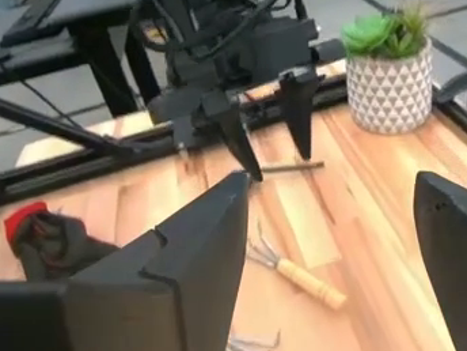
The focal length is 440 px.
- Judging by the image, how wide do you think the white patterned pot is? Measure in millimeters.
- around 130 millimetres
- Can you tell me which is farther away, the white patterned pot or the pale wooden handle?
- the white patterned pot
